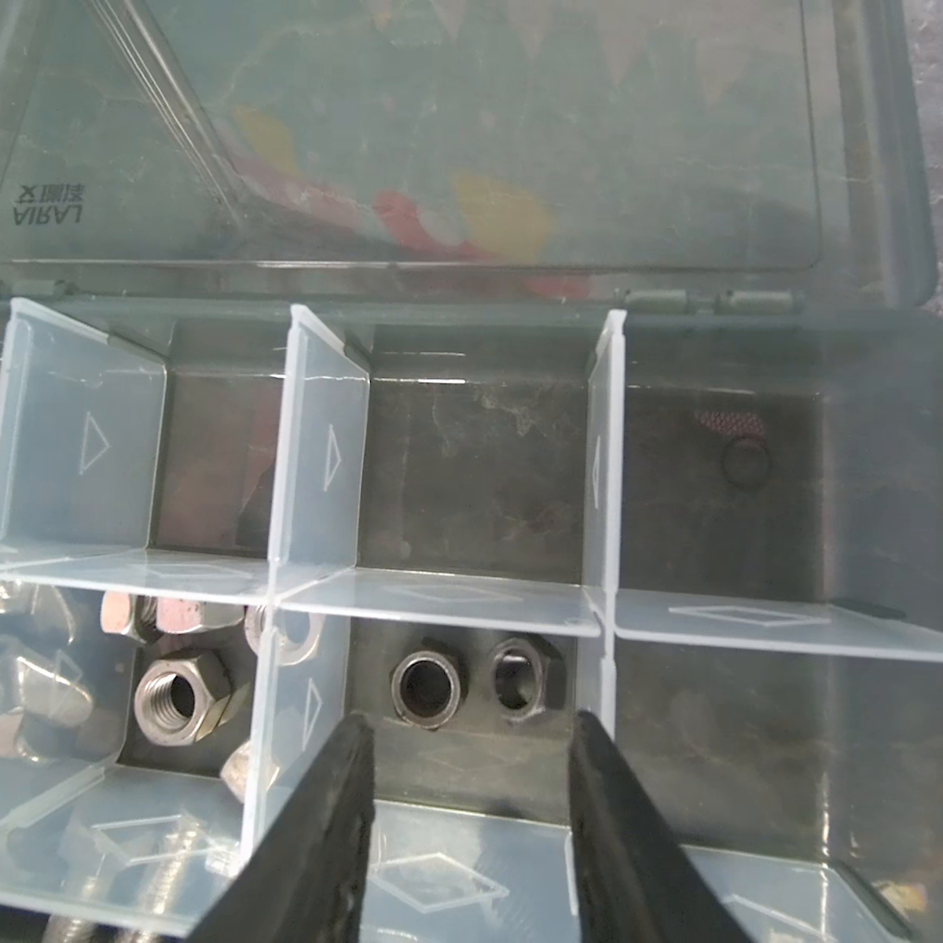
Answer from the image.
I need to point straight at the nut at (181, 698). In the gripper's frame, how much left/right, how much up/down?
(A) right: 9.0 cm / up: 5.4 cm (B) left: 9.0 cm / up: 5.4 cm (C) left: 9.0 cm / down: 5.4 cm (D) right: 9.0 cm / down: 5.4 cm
C
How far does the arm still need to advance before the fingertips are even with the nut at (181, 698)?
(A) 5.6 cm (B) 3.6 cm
A
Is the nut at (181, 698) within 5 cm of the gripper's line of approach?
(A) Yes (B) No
B
